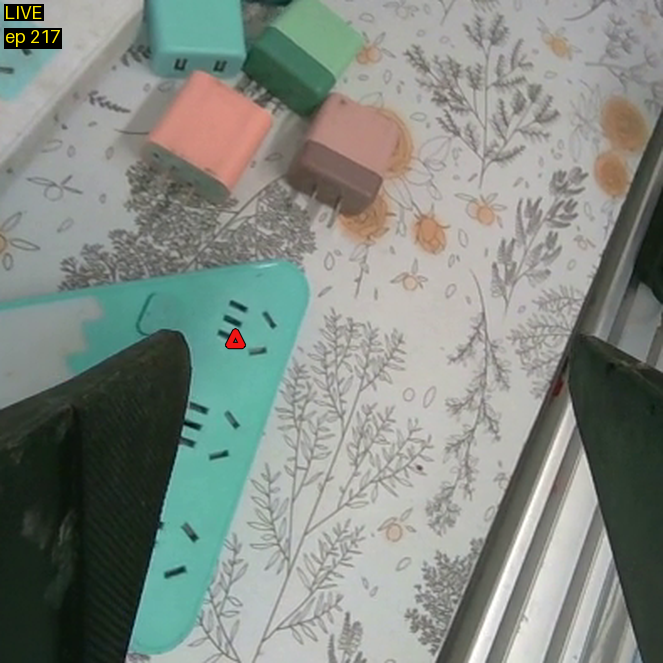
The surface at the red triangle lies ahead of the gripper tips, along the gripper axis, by 6.1cm.
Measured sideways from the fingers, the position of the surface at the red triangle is 5.5cm to the left.
